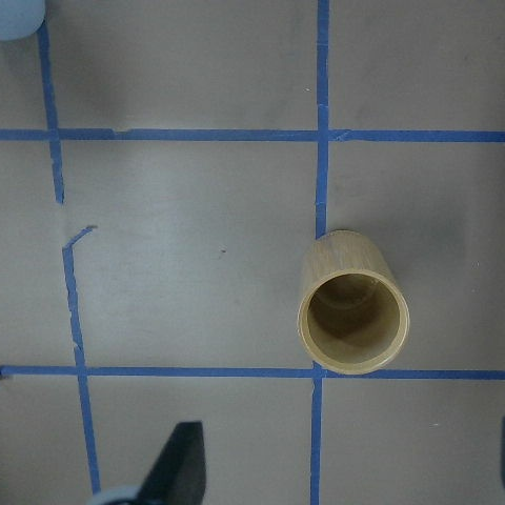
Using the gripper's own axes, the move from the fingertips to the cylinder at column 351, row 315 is 2.3 cm right, 2.8 cm down and 29.6 cm forward.
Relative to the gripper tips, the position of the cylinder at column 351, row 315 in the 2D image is higher.
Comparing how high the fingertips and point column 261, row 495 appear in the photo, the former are higher.
